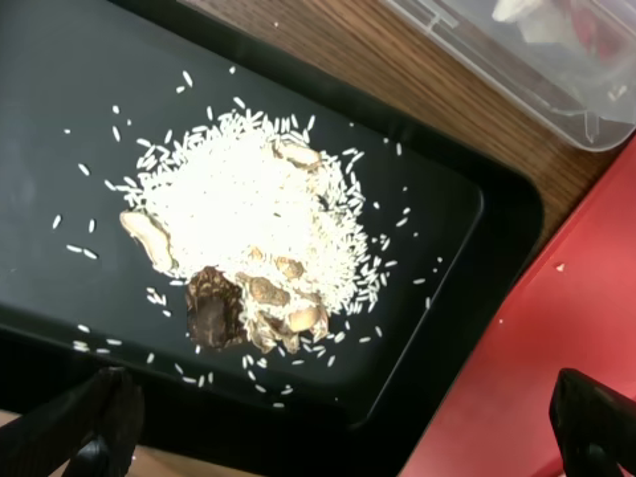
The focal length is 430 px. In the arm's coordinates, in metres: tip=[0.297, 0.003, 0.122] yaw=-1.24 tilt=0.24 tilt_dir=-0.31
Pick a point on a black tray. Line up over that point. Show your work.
Black tray: at (73, 57)
Spot straight below the gripper: (309, 242)
Error right in the picture ≈ -0.100 m
Error up in the picture ≈ 0.083 m
Picture right, in the arm's axes = (cos(yaw), sin(yaw)) = (cos(-1.24), sin(-1.24)) = (0.325, -0.946)
Picture up, in the arm's axes = (-sin(yaw), cos(yaw)) = (0.946, 0.325)
Move = error right × picture right + error up × picture up = -0.100 × (0.325, -0.946) + 0.083 × (0.946, 0.325) = (0.046, 0.122) m
New position = tip + move = (0.297, 0.003) + (0.046, 0.122) = (0.343, 0.125) m
Distance to move = √(0.046² + 0.122²) = 0.130 m
Lined up before the move (within 0.02 m)? 0.130 ≥ 0.02, so no
